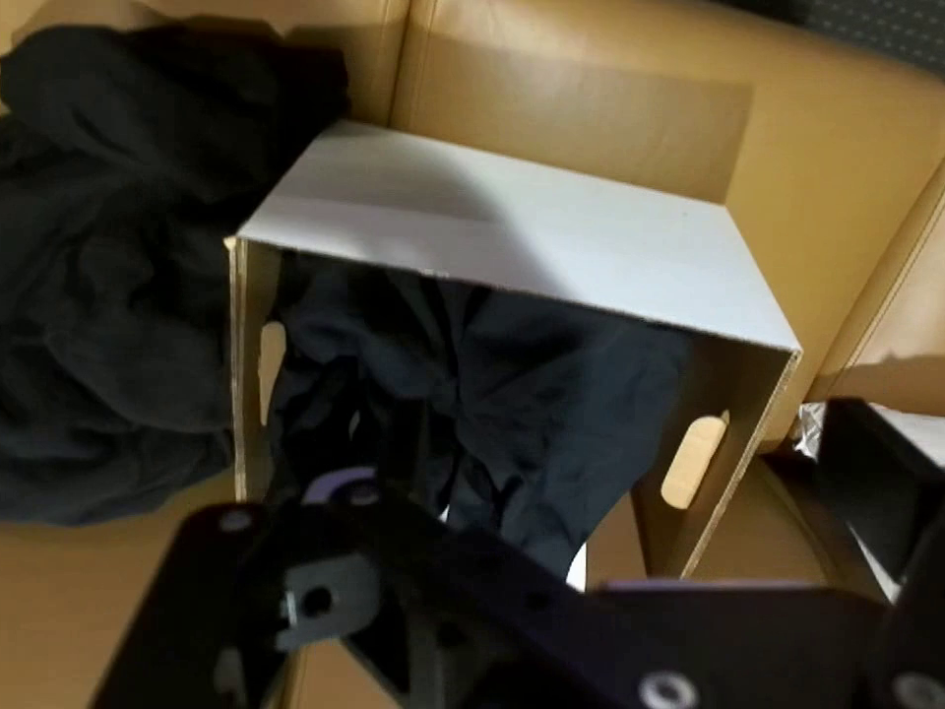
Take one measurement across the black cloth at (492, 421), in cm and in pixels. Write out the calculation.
Actual span ~ 32.9 cm
Edges: (281, 371), (654, 461)
Span in pixels = sqrt((654 - 281)**2 + (461 - 371)**2) = 384 px
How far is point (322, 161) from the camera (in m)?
0.610
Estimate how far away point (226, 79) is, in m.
0.605
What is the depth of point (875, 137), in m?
0.788
